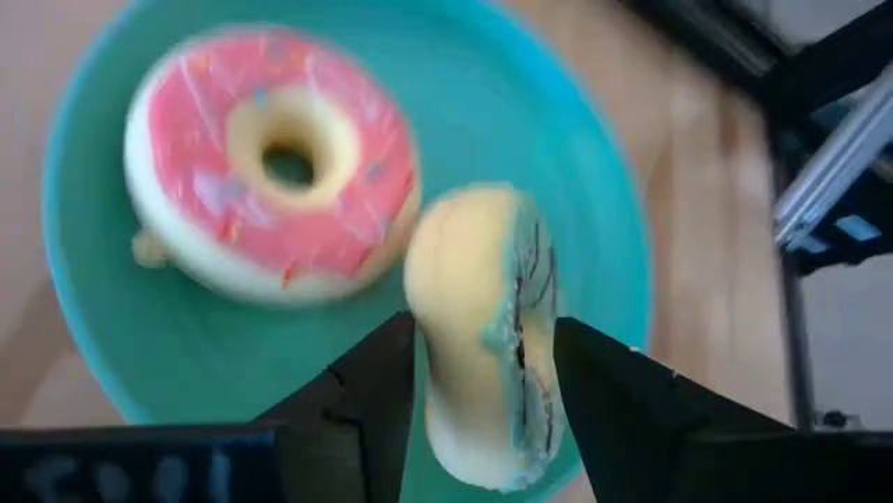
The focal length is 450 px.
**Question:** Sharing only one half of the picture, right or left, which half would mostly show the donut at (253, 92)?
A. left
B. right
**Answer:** A

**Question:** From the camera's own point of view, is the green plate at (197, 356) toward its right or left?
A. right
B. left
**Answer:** B

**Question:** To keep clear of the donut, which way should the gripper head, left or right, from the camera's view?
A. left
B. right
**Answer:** B

